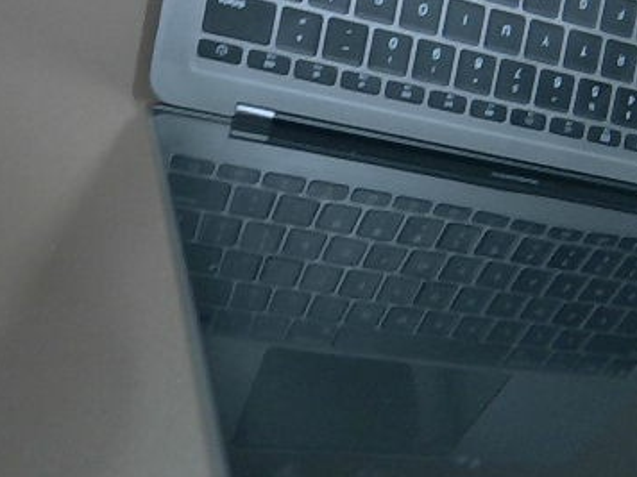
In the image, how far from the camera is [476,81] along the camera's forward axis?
33.6 cm

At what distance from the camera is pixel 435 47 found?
0.33 m

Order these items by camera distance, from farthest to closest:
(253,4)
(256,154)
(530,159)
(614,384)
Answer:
1. (530,159)
2. (253,4)
3. (256,154)
4. (614,384)

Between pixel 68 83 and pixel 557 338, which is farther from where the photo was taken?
pixel 68 83

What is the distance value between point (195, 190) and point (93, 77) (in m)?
0.09

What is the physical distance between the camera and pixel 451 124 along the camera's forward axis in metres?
0.34

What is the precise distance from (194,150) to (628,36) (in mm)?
204

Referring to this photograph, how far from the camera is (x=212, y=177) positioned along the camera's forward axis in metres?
0.25

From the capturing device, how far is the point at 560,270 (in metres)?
0.26

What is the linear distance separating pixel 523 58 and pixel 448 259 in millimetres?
139

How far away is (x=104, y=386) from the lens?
1.030 feet

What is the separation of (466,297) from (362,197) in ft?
0.21

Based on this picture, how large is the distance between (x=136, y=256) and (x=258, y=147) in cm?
6.4

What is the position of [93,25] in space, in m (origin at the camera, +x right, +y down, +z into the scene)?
(-0.081, -0.077, 0.293)

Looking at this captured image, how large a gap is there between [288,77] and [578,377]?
0.17 m

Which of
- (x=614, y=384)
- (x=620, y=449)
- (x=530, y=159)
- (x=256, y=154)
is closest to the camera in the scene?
(x=620, y=449)

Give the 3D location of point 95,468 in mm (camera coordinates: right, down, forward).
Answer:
(-84, 87, 318)

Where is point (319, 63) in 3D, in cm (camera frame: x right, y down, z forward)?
(0.0, -6.7, 31.4)

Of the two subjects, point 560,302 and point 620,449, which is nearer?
point 620,449

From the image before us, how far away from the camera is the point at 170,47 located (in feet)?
0.97

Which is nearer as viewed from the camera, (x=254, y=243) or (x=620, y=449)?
(x=620, y=449)

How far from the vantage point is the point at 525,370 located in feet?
0.62

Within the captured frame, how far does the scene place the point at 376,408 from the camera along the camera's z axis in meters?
0.16
